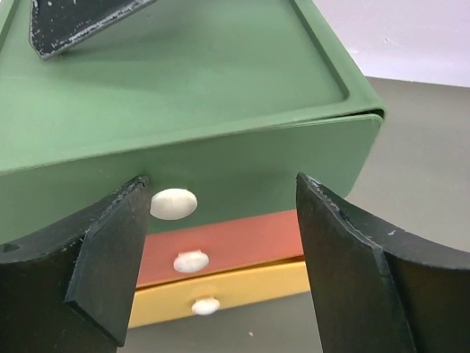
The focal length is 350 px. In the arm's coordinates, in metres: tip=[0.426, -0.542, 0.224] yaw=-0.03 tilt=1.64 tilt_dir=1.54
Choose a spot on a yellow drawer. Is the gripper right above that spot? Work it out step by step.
Yellow drawer: at (223, 303)
Where the gripper would land: (221, 183)
Gap right in the picture ≈ -0.014 m
Gap up in the picture ≈ 0.010 m (measured in the arm's xy plane; from this camera angle, the point appears below the landing spot)
Picture right, in the arm's axes = (cos(yaw), sin(yaw)) = (cos(-0.03), sin(-0.03)) = (1.000, -0.030)
Picture up, in the arm's axes = (-sin(yaw), cos(yaw)) = (0.030, 1.000)
Move = gap right × picture right + gap up × picture up = -0.014 × (1.000, -0.030) + 0.010 × (0.030, 1.000) = (-0.014, 0.010) m
New position = tip + move = (0.426, -0.542) + (-0.014, 0.010) = (0.412, -0.532) m
Distance to move = √((-0.014)² + 0.010²) = 0.017 m
Lined up (within 0.02 m)? 0.017 < 0.02, so yes
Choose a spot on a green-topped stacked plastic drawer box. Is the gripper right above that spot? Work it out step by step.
Green-topped stacked plastic drawer box: at (196, 101)
Where the gripper would land: (221, 183)
Gap right in the picture ≈ -0.009 m
Gap up in the picture ≈ 0.028 m
Picture right, in the arm's axes = (cos(yaw), sin(yaw)) = (cos(-0.03), sin(-0.03)) = (1.000, -0.030)
Picture up, in the arm's axes = (-sin(yaw), cos(yaw)) = (0.030, 1.000)
Move = gap right × picture right + gap up × picture up = -0.009 × (1.000, -0.030) + 0.028 × (0.030, 1.000) = (-0.008, 0.028) m
New position = tip + move = (0.426, -0.542) + (-0.008, 0.028) = (0.418, -0.514) m
Distance to move = √((-0.008)² + 0.028²) = 0.029 m
Lined up (within 0.02 m)? 0.029 ≥ 0.02, so no
